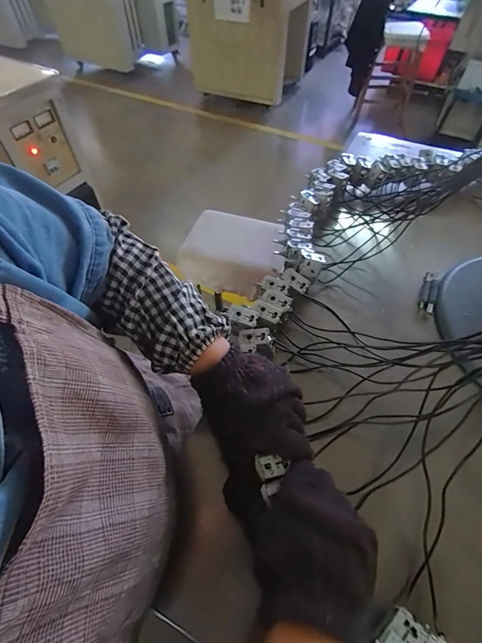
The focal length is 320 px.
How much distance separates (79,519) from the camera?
19.4cm

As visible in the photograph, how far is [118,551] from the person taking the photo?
0.203m

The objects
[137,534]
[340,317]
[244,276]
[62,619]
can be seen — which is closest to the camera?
[62,619]

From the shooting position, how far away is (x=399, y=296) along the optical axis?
502 mm

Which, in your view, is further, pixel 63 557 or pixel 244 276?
pixel 244 276

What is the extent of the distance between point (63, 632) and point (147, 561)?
6.7 centimetres

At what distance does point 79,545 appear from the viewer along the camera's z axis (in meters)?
0.186

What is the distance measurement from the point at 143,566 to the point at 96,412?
11.3 cm

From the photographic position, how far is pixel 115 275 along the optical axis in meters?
0.313

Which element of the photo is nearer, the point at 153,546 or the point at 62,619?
the point at 62,619

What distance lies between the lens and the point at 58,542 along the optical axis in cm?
17.8

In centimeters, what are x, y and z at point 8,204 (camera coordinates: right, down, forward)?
(-16.5, -8.3, 22.8)

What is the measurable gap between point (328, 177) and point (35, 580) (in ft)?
2.169

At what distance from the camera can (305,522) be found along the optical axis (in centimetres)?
24.9

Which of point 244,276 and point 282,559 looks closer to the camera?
point 282,559

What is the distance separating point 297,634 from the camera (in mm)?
213

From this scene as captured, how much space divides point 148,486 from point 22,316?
0.148m

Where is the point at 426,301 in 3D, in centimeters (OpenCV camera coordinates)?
(28.3, -3.1, 48.6)

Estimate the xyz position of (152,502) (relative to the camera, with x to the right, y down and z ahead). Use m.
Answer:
(-0.065, 0.133, 0.241)

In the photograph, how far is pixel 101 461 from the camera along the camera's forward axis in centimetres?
22.0

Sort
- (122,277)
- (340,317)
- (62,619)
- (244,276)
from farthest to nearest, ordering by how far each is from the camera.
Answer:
(244,276)
(340,317)
(122,277)
(62,619)

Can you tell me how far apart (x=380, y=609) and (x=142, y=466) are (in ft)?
0.867

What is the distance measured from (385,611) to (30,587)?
30.8cm
